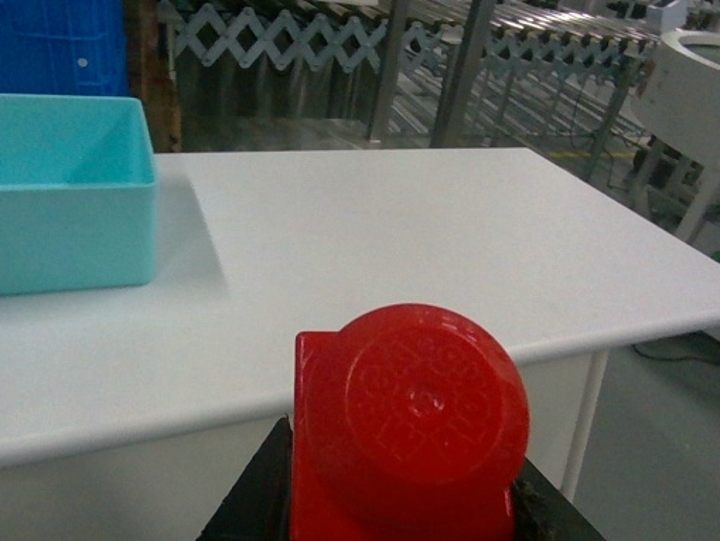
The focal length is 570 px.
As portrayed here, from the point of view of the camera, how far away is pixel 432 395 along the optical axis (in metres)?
0.07

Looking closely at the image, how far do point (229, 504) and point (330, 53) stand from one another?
6.066ft

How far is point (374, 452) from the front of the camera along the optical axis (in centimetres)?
6.6

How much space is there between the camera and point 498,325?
561 millimetres

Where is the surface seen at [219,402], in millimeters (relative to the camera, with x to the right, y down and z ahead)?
(-103, 97, 406)

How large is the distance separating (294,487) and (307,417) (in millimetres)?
11

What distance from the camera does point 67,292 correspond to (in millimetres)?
477

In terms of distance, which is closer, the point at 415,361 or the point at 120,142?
the point at 415,361

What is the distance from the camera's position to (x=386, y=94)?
165.4cm

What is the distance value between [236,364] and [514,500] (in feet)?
1.26

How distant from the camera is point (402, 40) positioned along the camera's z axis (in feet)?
5.22

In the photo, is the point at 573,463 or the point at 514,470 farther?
the point at 573,463

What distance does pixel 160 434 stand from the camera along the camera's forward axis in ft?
1.26

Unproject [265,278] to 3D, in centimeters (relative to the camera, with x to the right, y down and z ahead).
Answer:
(-9.3, 0.8, 54.9)

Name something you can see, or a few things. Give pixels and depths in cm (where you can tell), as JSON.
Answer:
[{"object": "blue box", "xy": [6, 211]}, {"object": "red block", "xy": [409, 431], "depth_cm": 6.8}, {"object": "white table", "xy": [409, 259], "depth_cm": 63.8}]

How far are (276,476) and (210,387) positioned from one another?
35.8 centimetres

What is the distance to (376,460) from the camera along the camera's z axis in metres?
0.07

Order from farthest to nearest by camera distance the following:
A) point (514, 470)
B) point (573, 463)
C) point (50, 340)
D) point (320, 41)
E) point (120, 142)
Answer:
1. point (320, 41)
2. point (573, 463)
3. point (120, 142)
4. point (50, 340)
5. point (514, 470)
